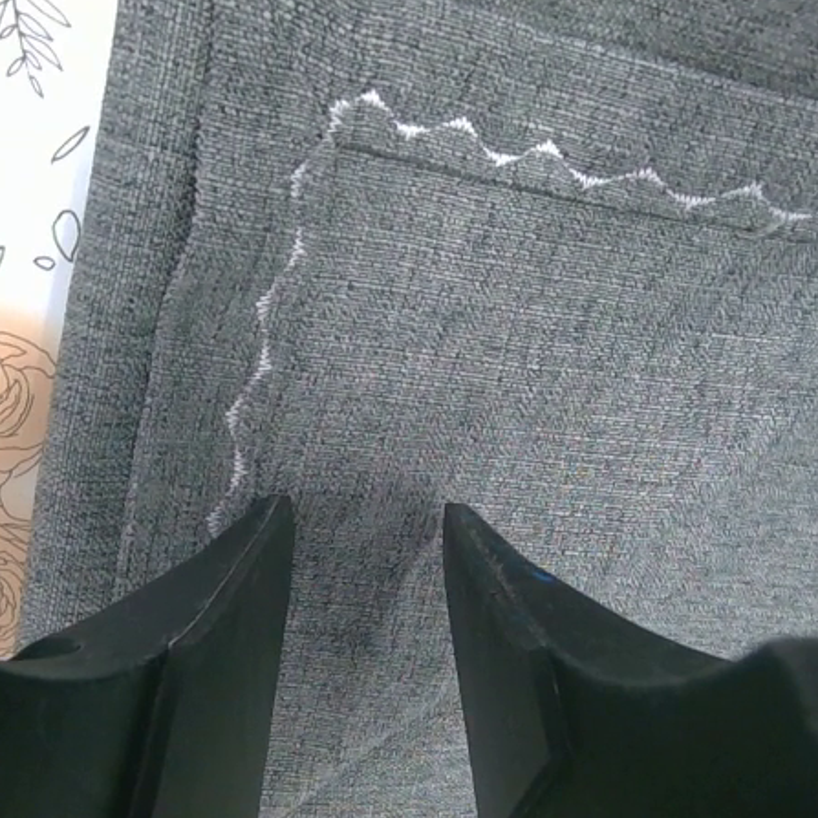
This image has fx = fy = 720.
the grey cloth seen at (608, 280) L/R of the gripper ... Right.
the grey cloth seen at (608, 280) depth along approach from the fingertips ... 42 mm.
